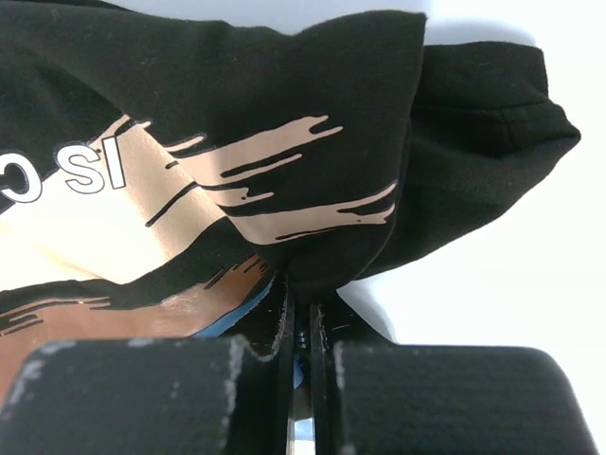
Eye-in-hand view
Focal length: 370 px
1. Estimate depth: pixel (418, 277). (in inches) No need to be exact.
6 inches
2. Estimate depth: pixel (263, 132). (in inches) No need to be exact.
4 inches
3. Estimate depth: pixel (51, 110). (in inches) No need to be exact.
4 inches
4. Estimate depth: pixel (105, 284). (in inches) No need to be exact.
6 inches
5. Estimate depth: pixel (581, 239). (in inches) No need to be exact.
5 inches
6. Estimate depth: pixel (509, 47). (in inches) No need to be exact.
4 inches
